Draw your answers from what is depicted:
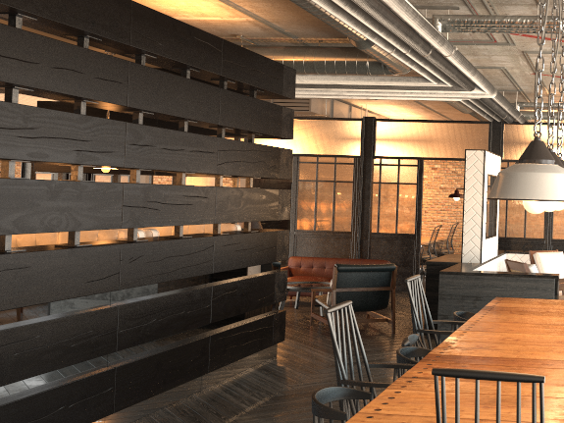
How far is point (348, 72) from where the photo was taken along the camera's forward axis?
8236mm

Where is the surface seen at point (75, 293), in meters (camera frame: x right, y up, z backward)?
(-1.12, -0.47, -5.32)

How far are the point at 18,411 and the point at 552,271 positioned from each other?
6859 millimetres

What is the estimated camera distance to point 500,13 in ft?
21.3

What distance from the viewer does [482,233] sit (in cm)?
902

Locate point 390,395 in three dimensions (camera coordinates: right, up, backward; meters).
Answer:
(0.42, -0.71, -3.20)

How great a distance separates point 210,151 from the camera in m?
6.70

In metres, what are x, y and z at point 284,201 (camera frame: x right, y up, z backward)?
(0.05, 0.09, -8.09)

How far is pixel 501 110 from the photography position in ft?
34.6

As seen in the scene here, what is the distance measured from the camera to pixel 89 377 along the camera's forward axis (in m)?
5.49

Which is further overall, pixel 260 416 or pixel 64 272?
pixel 260 416

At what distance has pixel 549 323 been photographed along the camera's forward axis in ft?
16.0

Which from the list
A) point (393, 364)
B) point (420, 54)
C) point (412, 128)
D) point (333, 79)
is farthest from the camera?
point (412, 128)

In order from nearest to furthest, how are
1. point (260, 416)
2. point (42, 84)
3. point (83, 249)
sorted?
1. point (42, 84)
2. point (83, 249)
3. point (260, 416)

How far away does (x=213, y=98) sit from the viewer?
6.70 metres

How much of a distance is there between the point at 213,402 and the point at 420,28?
312 centimetres

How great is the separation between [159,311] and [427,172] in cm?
1169

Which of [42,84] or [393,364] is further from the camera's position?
[42,84]

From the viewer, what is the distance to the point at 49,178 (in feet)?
52.2

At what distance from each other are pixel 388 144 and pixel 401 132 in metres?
0.27

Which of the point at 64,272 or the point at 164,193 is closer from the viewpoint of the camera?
the point at 64,272

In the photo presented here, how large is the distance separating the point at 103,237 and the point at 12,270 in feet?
5.60

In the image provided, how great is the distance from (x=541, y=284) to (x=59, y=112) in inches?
181
